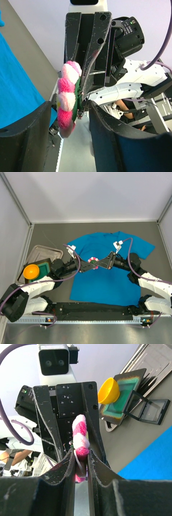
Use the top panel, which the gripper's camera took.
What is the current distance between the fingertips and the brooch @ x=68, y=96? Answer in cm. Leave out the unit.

5.0

